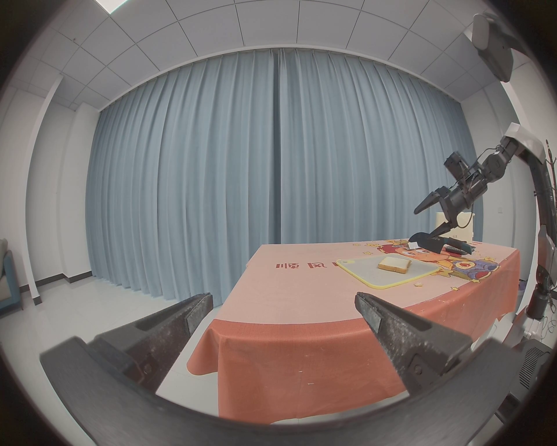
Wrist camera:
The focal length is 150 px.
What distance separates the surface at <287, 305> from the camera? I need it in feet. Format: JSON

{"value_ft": 0.7}

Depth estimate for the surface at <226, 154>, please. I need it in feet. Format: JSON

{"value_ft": 3.9}

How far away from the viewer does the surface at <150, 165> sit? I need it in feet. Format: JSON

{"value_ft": 4.0}

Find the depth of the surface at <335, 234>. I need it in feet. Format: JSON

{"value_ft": 4.1}

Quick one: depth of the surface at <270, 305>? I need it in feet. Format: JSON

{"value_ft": 0.8}

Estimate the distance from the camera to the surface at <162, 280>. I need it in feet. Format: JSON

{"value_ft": 4.2}

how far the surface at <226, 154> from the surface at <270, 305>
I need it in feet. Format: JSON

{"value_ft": 4.2}

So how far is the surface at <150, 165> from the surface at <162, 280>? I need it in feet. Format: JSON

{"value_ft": 3.9}

